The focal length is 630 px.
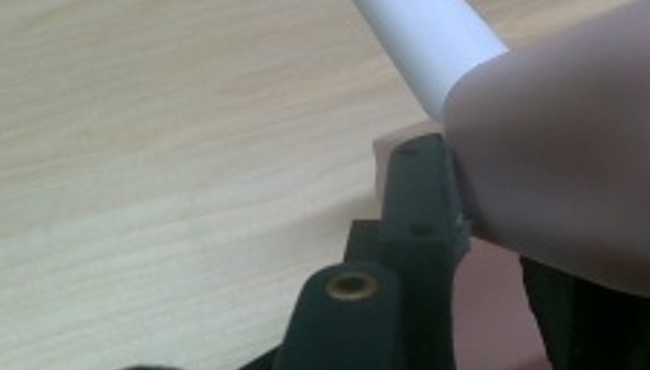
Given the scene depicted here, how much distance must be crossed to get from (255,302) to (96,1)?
181 millimetres

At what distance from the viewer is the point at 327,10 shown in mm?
353

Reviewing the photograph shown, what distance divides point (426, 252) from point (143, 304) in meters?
0.26

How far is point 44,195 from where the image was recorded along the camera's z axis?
12.65 inches

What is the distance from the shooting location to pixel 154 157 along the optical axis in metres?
0.33

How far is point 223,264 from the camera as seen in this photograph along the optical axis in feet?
1.03

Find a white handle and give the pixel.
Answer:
[434, 18]

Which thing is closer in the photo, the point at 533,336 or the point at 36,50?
the point at 533,336

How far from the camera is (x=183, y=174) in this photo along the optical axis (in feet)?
1.07

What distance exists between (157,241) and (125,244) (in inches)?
0.56

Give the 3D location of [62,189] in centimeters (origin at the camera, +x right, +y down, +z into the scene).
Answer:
(-12.3, 0.1, 32.2)

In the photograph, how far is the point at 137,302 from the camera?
1.015 ft

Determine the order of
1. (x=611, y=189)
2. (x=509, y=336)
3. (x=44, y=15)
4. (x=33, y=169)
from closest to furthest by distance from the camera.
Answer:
(x=611, y=189), (x=509, y=336), (x=33, y=169), (x=44, y=15)

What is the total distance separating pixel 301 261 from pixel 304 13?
0.14 m

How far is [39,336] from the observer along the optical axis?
0.30 metres

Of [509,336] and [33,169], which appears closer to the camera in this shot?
[509,336]

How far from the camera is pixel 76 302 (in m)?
0.31

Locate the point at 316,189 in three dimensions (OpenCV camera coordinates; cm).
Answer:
(-0.3, 0.2, 32.6)
